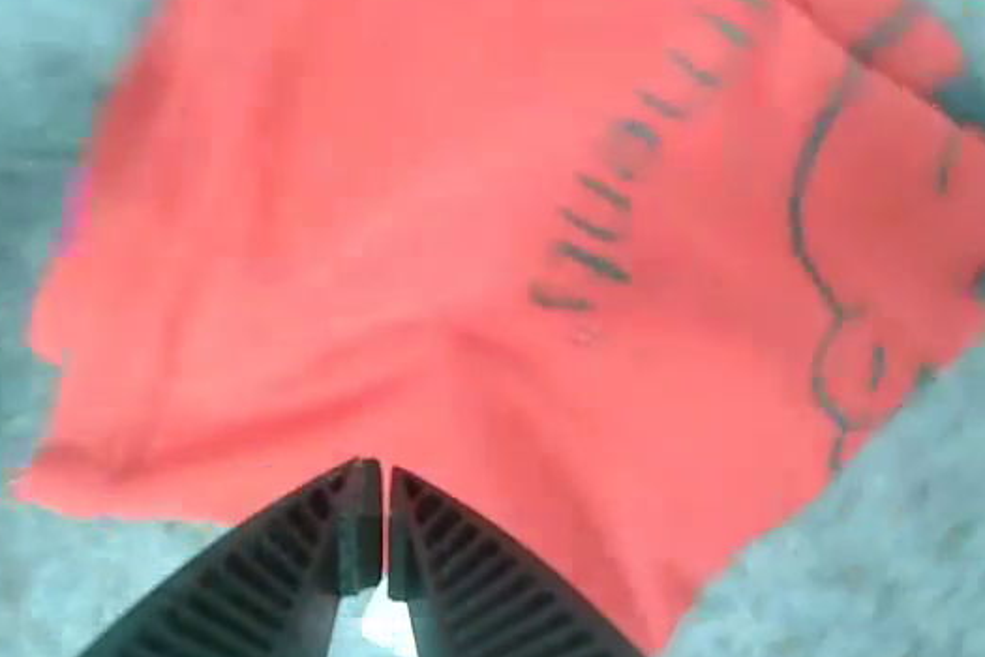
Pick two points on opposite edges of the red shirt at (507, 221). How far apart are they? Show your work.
Real size ≈ 19.9 cm
Edges: (98, 123), (978, 334)
Apparent size = √((978 - 98)² + (334 - 123)²) = 905 px
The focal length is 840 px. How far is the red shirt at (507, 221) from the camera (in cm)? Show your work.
Depth = focal length · real size / apparent size = 840 · 19.9 / 905 = 18.5 cm
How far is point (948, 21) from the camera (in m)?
0.168
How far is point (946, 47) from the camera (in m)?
0.169
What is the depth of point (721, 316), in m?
0.193
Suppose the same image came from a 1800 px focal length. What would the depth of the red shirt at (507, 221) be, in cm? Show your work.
Depth = focal length · real size / apparent size = 1800 · 19.9 / 905 = 39.6 cm
